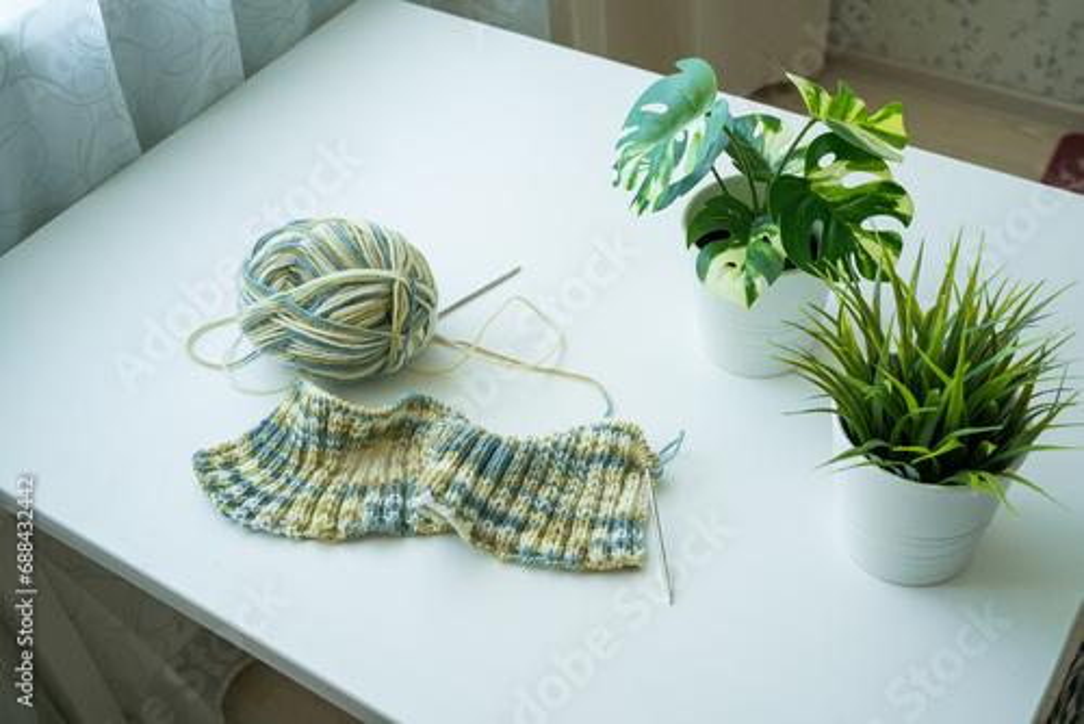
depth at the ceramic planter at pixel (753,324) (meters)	1.25
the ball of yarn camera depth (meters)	1.24
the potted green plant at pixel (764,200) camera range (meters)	1.26
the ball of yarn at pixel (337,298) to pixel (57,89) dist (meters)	0.33
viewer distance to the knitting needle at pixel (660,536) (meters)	1.19
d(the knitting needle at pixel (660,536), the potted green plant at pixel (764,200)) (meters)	0.25
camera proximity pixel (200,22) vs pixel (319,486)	pixel (319,486)
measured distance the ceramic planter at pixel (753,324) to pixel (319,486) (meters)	0.31
